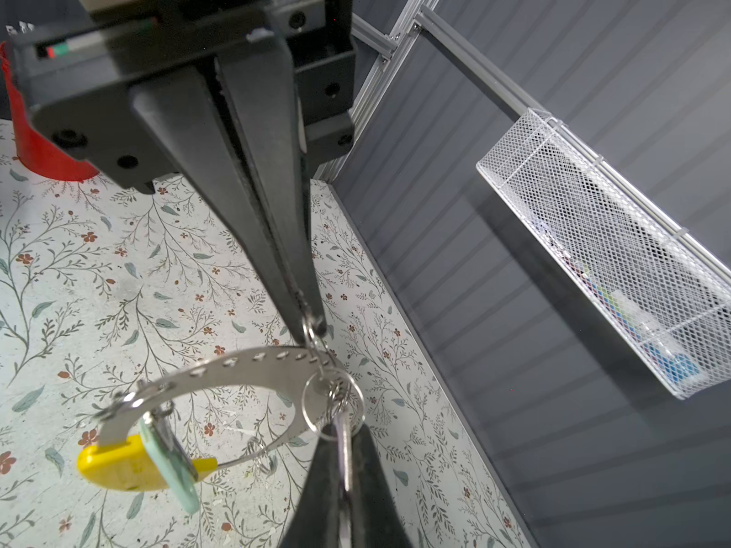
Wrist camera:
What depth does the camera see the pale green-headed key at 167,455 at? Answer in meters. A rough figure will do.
0.09m

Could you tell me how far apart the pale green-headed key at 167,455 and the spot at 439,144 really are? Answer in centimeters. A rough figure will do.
75cm

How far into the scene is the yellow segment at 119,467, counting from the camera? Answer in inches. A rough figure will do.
4in

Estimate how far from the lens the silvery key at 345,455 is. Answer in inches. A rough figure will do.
3in

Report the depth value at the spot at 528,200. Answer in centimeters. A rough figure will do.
49cm

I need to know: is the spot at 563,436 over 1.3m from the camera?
No

